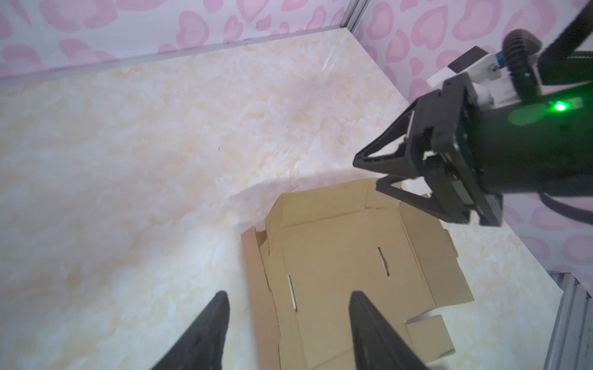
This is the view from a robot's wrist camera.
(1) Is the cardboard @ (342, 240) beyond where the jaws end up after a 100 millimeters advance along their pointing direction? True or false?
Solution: true
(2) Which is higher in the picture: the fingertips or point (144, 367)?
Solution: the fingertips
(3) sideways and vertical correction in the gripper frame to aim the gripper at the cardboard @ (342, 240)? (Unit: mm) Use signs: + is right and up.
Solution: (82, -118)
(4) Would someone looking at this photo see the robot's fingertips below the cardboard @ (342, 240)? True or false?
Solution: true
